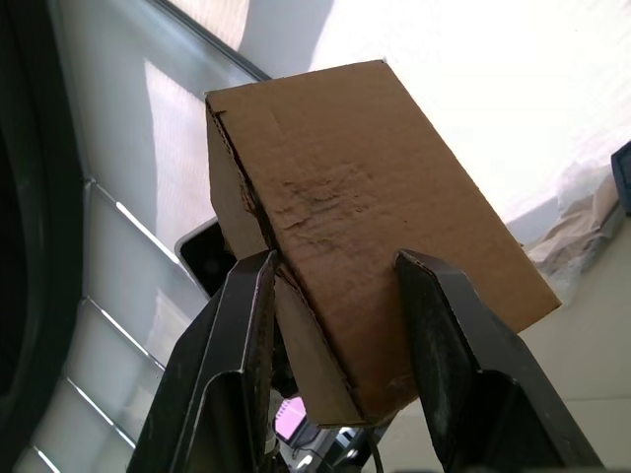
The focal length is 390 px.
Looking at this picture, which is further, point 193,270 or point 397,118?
point 193,270

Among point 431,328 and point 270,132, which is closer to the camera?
point 431,328

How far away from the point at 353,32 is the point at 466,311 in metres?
0.90

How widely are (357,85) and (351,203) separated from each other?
0.155 feet

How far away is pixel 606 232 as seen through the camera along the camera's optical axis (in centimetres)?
48.7

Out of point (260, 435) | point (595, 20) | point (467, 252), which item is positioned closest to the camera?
point (260, 435)

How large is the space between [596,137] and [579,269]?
12.89 inches

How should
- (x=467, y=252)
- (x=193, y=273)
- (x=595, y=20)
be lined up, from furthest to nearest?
(x=595, y=20) → (x=193, y=273) → (x=467, y=252)

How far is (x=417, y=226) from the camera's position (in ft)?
0.36

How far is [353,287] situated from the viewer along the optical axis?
9.8 cm

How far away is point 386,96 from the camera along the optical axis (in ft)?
0.43

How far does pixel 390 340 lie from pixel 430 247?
0.03 meters

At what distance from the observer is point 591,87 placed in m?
0.64

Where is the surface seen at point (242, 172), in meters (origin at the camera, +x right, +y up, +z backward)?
(-0.021, 0.017, -0.109)

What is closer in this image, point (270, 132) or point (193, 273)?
point (270, 132)

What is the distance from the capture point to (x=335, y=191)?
0.11m

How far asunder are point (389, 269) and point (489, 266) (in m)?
0.03

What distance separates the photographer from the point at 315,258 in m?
0.10

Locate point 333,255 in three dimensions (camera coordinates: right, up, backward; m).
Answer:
(0.005, -0.006, -0.101)

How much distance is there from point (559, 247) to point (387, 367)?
0.56 meters

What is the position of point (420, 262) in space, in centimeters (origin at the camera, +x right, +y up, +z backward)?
(2.4, -0.7, -8.7)

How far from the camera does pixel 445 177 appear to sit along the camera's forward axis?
0.396 feet

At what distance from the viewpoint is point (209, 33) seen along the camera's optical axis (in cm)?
101.2
